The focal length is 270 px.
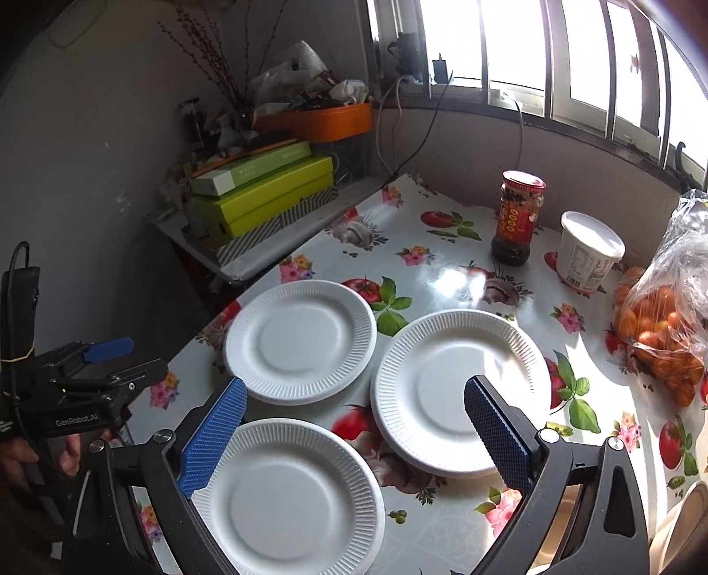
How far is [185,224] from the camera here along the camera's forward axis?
0.673 metres

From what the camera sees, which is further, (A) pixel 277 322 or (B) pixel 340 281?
(B) pixel 340 281

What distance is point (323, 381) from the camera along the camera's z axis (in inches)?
10.13

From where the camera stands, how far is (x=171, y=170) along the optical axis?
0.745 meters

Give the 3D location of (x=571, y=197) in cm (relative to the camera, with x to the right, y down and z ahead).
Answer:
(44.9, -21.1, 39.6)

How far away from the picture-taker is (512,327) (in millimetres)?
252

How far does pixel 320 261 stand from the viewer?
40.9 cm

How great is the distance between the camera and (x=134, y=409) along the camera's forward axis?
0.248 m

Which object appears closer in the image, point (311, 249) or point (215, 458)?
point (215, 458)

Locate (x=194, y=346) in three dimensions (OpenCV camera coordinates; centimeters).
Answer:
(-20.8, 6.0, 31.0)

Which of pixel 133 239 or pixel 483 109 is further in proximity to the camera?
pixel 133 239

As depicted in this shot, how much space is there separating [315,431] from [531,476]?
0.636 ft

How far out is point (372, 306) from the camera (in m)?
0.336

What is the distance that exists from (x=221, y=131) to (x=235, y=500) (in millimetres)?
947

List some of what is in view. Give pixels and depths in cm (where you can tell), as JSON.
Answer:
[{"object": "white tub", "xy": [588, 252]}, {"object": "sauce jar", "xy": [518, 221], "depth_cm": 31.8}]

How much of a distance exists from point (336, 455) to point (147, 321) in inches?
43.50

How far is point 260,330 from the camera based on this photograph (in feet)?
1.039

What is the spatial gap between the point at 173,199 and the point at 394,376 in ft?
3.062
